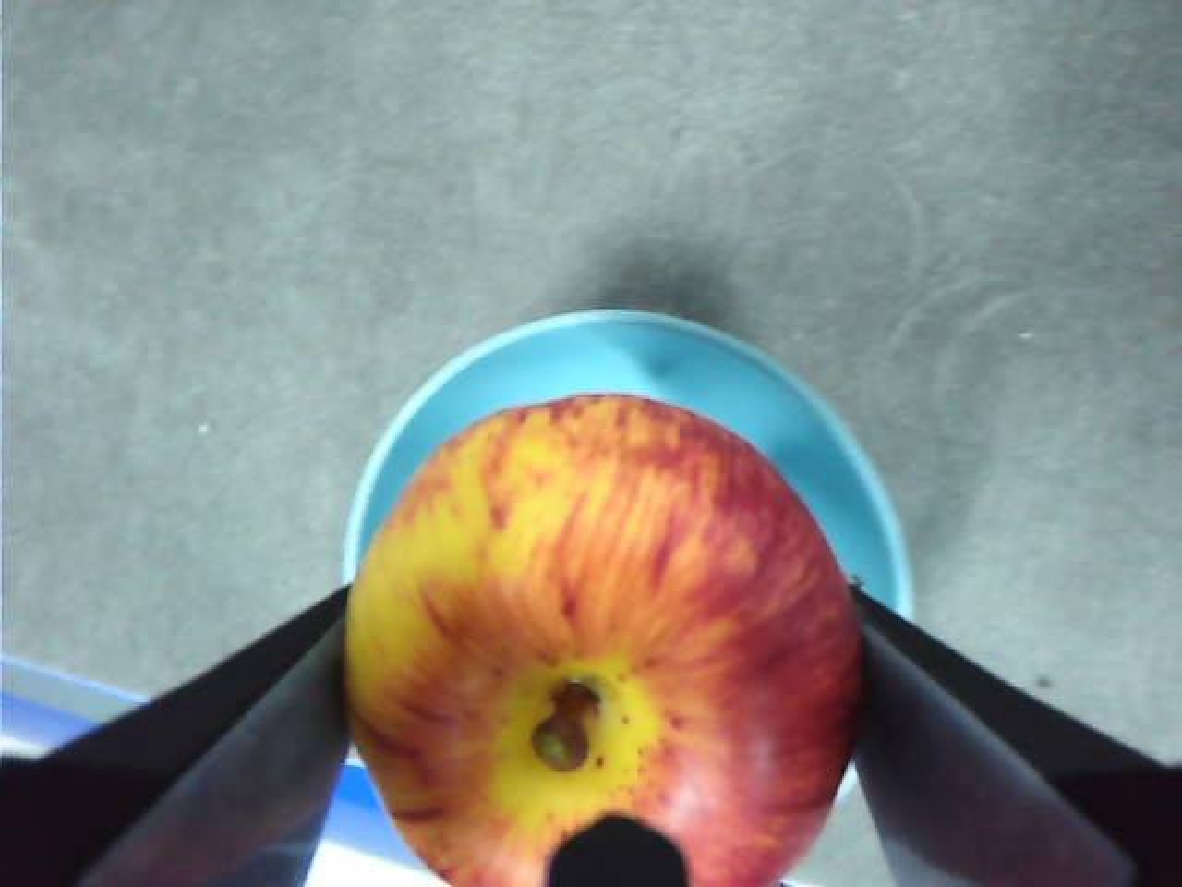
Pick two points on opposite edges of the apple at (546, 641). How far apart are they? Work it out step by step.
Actual size ≈ 6.2 cm
Edge pixels: (346, 641), (859, 641)
Size in the image = 859 - 346 = 513 px
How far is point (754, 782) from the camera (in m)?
0.092
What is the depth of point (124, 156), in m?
0.255
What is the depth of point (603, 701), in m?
0.094
